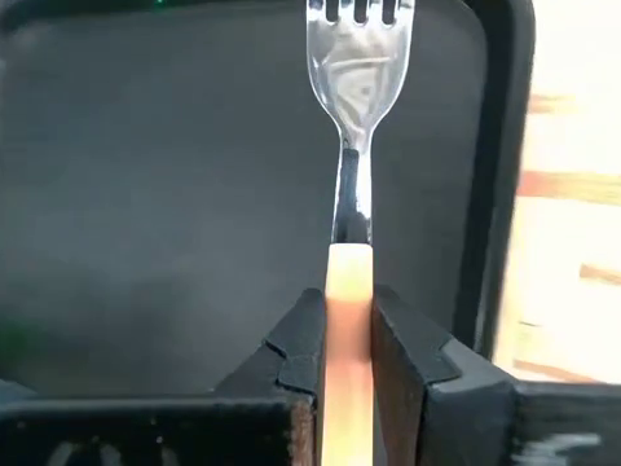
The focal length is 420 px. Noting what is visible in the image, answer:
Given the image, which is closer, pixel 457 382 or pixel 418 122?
pixel 457 382

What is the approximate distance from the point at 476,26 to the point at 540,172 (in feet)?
0.292

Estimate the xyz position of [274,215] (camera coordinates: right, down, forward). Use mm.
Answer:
(-23, -11, 274)

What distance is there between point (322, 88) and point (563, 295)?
0.184 meters

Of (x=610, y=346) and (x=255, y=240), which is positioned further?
(x=255, y=240)

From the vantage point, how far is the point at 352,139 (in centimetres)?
9.8

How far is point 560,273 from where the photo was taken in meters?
0.216

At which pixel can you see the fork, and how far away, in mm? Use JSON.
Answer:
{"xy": [357, 78], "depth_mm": 98}

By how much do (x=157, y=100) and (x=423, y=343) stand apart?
0.300 m

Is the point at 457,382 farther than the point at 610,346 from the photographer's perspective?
No

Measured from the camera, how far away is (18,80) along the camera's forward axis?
37.4 cm

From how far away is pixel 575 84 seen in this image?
21.8cm

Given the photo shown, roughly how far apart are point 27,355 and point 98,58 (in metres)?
0.255

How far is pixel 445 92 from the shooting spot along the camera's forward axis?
0.239 meters

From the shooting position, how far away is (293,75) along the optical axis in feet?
0.901

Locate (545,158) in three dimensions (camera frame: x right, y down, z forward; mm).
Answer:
(123, -39, 221)

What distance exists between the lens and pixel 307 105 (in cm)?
27.0

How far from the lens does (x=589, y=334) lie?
0.687 feet
